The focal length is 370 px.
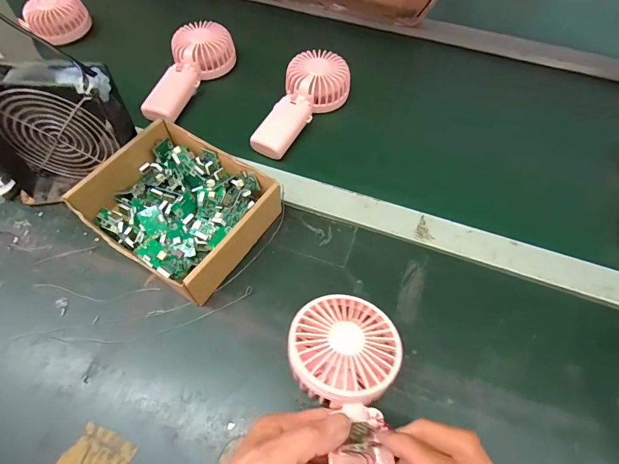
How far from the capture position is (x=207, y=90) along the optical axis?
0.71m

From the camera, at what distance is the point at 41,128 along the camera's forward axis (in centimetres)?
36.5

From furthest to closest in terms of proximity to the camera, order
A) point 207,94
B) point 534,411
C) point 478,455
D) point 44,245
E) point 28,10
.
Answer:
point 207,94 → point 28,10 → point 44,245 → point 534,411 → point 478,455

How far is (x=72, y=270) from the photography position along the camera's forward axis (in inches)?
14.59

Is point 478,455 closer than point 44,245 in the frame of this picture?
Yes

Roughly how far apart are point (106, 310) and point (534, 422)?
0.39 m

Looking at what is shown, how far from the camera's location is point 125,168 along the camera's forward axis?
395 millimetres

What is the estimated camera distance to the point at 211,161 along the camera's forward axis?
402 millimetres

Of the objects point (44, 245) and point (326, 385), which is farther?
point (44, 245)

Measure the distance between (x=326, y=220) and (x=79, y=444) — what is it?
297 mm

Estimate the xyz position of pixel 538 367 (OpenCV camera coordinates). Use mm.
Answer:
(209, 124, 336)

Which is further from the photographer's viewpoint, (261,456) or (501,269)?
(501,269)

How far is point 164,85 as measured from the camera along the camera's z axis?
48.7 centimetres

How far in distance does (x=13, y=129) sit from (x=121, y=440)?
30.7 cm

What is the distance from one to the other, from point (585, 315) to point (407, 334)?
174mm

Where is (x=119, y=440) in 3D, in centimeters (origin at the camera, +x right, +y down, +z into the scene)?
(-15.3, 16.9, 29.9)

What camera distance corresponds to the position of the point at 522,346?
0.35 metres

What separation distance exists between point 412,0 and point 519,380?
0.55m

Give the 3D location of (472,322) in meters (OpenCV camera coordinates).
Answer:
(0.158, 0.088, 0.360)

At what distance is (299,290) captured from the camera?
0.37 metres

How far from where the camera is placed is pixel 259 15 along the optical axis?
2.262 ft

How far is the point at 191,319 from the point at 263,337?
7.2cm

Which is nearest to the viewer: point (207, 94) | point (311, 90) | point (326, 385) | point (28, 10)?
point (326, 385)
